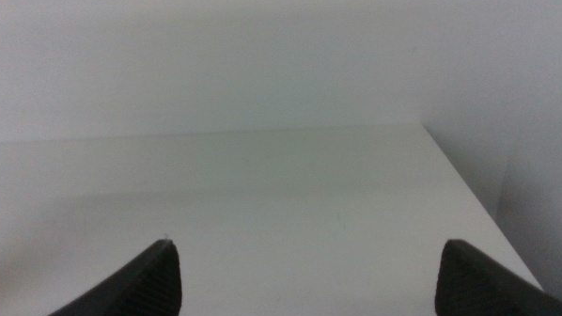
**What's the range from the camera to point 539,36?
a) 36.8 centimetres b) 58.1 centimetres**
b)

**Does the camera see point 39,197 at a greater distance than point 388,73?
a) Yes b) No**
b)

**depth of point 447,47
a) 21.3 centimetres b) 35.6 centimetres c) 59.3 centimetres**
c)

**Estimate depth: point 132,159.
a) 28.2 centimetres b) 40.5 centimetres c) 19.7 centimetres d) 58.1 centimetres**
d)

